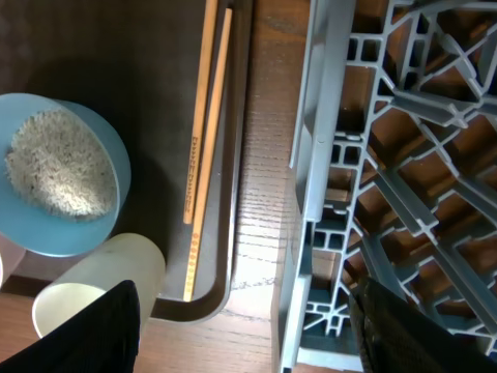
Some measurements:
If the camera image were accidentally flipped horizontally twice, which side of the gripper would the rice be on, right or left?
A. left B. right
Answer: A
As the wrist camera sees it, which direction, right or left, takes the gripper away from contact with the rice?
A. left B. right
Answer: B
